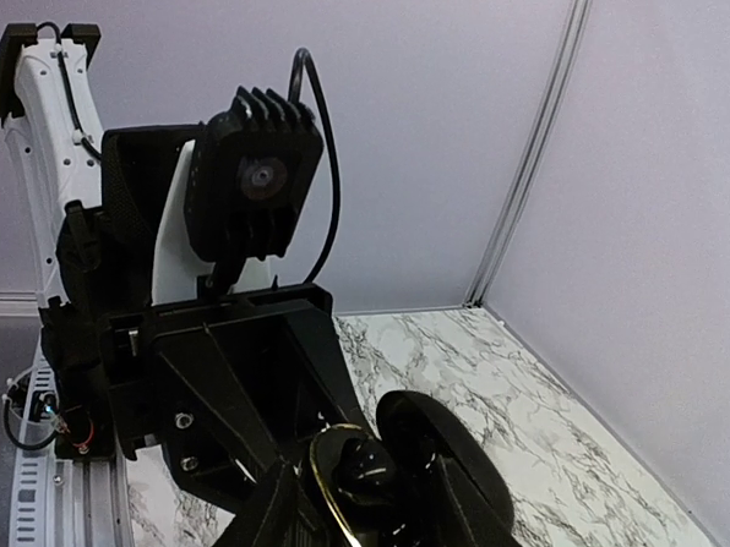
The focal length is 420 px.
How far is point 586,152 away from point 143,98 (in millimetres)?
749

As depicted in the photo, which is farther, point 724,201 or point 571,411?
point 571,411

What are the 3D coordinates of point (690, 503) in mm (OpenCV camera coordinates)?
(527, 375, 471)

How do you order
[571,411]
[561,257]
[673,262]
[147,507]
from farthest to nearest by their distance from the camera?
[561,257]
[571,411]
[673,262]
[147,507]

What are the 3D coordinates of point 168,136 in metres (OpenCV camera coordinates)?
(-0.097, -0.067, 0.185)

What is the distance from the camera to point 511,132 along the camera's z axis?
781mm

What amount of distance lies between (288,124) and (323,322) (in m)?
0.08

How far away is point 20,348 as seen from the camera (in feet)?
1.42

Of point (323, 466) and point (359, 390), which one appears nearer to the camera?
point (323, 466)

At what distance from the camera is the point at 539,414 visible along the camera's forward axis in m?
0.62

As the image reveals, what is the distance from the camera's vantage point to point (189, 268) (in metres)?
0.15

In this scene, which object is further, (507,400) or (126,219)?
(507,400)

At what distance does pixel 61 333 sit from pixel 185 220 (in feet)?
1.02

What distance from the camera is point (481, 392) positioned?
0.63 m

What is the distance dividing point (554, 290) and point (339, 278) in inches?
16.48

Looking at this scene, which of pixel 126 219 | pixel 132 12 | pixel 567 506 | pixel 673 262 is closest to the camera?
pixel 126 219

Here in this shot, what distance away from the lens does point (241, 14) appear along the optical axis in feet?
1.56

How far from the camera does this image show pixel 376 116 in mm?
644

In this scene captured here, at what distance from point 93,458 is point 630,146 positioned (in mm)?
897

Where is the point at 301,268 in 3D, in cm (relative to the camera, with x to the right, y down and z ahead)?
(-10.9, -0.8, 72.5)

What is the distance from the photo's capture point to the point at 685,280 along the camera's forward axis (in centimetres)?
53.6

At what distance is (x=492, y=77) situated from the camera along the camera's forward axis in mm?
697

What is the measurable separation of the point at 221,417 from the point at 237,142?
0.257 feet
